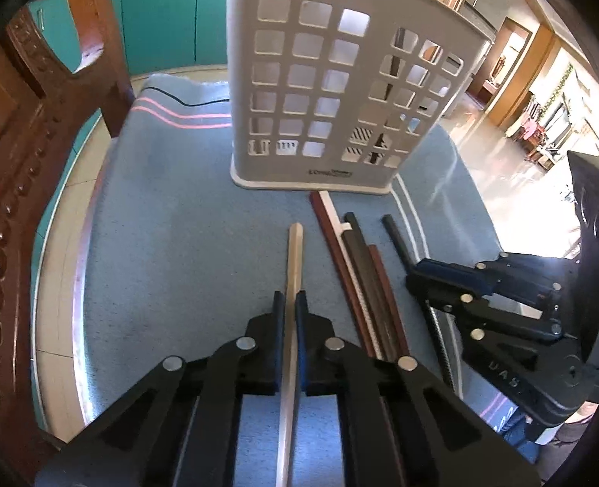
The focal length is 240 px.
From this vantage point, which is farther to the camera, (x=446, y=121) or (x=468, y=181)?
(x=446, y=121)

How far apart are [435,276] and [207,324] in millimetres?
163

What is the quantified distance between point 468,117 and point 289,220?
9.861ft

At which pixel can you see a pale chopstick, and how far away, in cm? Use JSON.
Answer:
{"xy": [294, 254], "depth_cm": 16.2}

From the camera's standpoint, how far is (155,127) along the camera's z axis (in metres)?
0.169

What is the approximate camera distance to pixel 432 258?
194 millimetres

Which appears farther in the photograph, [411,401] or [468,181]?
[468,181]

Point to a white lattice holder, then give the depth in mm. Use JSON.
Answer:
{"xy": [328, 89], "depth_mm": 110}

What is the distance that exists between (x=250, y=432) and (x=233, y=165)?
0.199m

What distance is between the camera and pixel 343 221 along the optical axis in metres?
0.187

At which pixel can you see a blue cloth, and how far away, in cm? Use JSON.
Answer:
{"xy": [164, 239], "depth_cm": 14.3}

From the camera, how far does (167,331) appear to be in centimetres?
12.0

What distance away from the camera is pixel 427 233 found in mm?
206

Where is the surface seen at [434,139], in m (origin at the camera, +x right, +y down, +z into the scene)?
(0.185, -0.139, 0.259)

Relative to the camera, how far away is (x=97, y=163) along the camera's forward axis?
2.067 feet

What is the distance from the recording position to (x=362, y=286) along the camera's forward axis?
160 millimetres

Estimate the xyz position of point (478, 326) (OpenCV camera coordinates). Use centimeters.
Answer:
(11.0, 5.0, 10.6)

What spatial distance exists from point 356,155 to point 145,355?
19.5 centimetres

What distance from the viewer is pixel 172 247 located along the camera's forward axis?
14.3 centimetres
